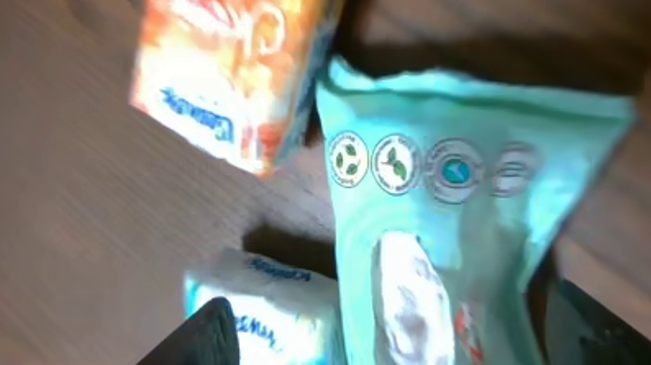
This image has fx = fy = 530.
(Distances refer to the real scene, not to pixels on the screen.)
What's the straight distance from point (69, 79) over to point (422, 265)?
16.7 centimeters
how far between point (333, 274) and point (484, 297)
6.4 centimeters
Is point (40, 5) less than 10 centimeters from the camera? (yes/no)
no
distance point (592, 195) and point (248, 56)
9.6 centimeters
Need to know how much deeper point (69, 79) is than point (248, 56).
8.2 centimeters
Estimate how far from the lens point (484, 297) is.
12.9 centimeters
